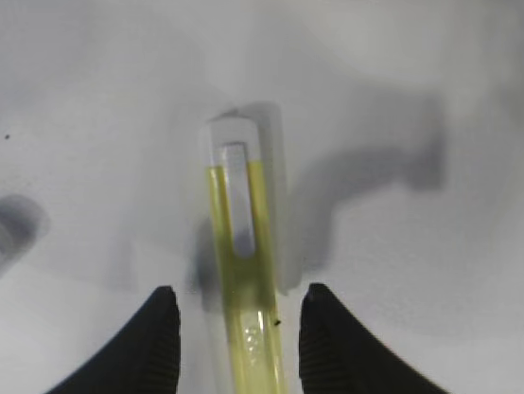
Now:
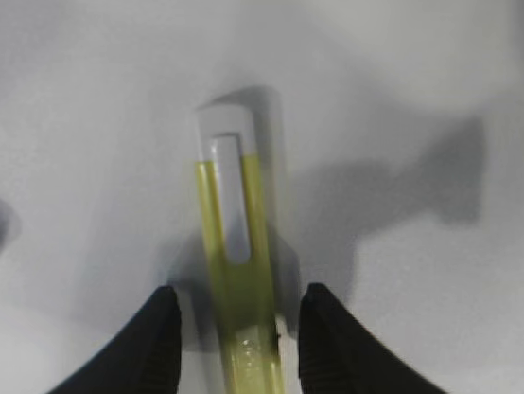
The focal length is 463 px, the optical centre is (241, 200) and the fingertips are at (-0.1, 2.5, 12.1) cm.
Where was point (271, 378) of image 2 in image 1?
[272, 359]
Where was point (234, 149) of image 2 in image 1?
[241, 155]
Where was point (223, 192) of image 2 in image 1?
[231, 193]
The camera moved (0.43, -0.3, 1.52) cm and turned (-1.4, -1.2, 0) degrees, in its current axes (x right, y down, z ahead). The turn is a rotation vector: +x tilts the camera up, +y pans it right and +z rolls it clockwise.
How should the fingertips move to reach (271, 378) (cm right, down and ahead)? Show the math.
In image 1: (272, 359)
Lens distortion: small
Without the rotation = (272, 359) rotated by (1.4, 1.2, 0) degrees = (281, 347)
Shift in y = 347 - 378 = -31 px
Pixels from centre = 347 - 200 = 147 px
Depth = (focal length * move down - pixels from centre * move ahead) / shift = (463 * (-0.3) - 147 * 1.52) / (-31) = (-138.9 - 223.44) / (-31) = -362.34 / (-31) = 11.7 cm
Right of the camera = (x - centre x) * depth / focal length = (271 - 241) * 11.7 / 463 = 0.8 cm
Down from the camera = (y - centre y) * depth / focal length = (378 - 200) * 11.7 / 463 = 4.5 cm
Offset = (right, down, depth) - fingertips = (0.8, 4.5, 11.7) - (-0.1, 2.5, 12.1) = (0.9, 2.0, -0.4) cm
Between the fingers? maybe
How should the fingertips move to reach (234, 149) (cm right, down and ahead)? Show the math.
In image 1: (241, 155)
Lens distortion: small
Without the rotation = (241, 155) rotated by (1.4, 1.2, 0) degrees = (251, 144)
Shift in x = 251 - 234 = 17 px
Pixels from centre = 251 - 241 = 10 px
Depth = (focal length * move right - pixels from centre * move ahead) / shift = (463 * 0.43 - 10 * 1.52) / 17 = (199.09 - 15.2) / 17 = 183.89 / 17 = 10.8 cm
Right of the camera = (x - centre x) * depth / focal length = (234 - 241) * 10.8 / 463 = -0.2 cm
Down from the camera = (y - centre y) * depth / focal length = (149 - 200) * 10.8 / 463 = -1.2 cm
Offset = (right, down, depth) - fingertips = (-0.2, -1.2, 10.8) - (-0.1, 2.5, 12.1) = (-0.1, -3.7, -1.3) cm
Between the fingers? no
